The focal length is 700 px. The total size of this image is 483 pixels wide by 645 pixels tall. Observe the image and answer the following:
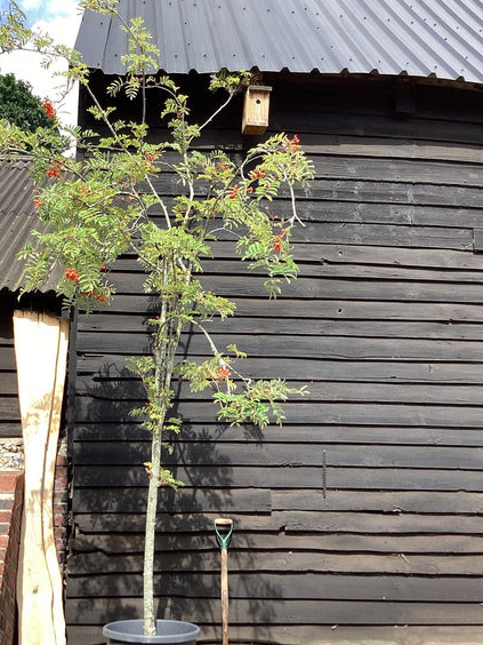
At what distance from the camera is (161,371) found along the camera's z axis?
14.1ft

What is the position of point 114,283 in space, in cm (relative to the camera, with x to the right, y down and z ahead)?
(-93, -29, 512)

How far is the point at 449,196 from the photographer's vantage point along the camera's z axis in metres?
5.58

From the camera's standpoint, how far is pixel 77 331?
502 centimetres

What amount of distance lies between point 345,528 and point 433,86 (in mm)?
3492

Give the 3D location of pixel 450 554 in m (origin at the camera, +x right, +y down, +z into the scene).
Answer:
(1.51, 1.67, 5.08)

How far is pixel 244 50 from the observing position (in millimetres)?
5432

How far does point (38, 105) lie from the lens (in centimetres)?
2286

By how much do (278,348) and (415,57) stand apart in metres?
2.53

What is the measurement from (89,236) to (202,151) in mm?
1987

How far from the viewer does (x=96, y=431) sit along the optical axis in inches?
194

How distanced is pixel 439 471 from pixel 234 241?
2.27 metres

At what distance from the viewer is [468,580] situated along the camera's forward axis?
5066 mm

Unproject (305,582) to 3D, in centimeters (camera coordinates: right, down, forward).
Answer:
(45, 183, 492)

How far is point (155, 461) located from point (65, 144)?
1979 millimetres

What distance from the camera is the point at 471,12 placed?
652 cm

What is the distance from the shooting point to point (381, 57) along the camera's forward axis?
552 cm

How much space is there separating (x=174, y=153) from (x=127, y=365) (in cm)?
168
